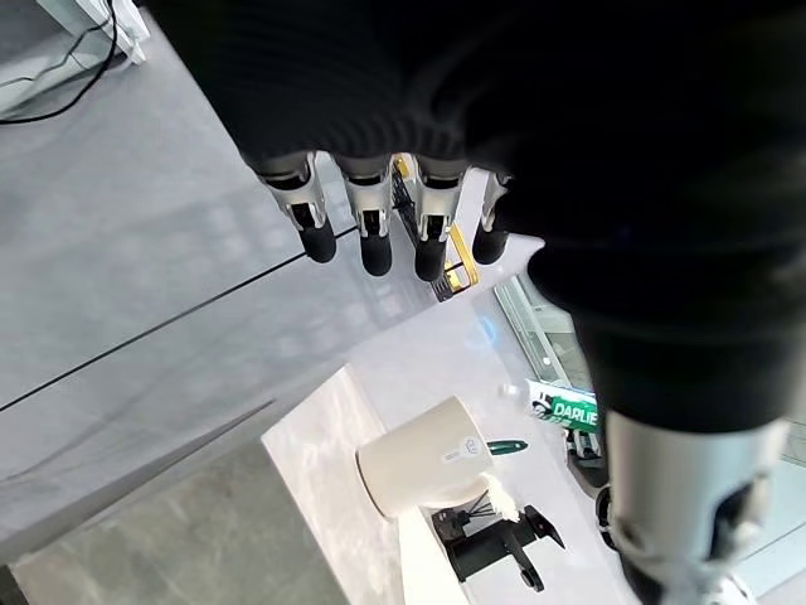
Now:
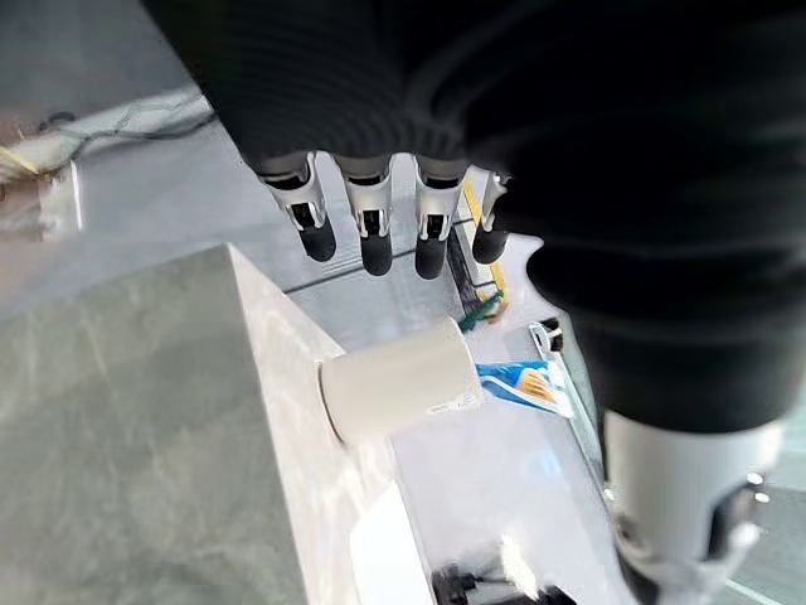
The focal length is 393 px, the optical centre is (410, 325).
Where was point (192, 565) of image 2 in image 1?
out of view
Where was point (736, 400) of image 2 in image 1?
on the gripper
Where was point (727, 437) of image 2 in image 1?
on the gripper
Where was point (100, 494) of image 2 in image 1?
out of view
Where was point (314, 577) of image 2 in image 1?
out of view
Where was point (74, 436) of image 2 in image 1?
out of view
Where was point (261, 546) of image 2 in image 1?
out of view
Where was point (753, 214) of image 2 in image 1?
on the gripper
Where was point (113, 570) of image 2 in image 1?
out of view
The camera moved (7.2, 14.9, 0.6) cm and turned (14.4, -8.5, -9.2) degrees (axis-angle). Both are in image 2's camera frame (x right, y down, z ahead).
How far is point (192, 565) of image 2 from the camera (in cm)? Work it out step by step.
Match in image 1: out of view, so can't triangulate
Depth ≈ 16.6 cm
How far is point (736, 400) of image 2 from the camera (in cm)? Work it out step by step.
Match in image 1: it moves with the camera, so can't triangulate
Depth ≈ 5.5 cm
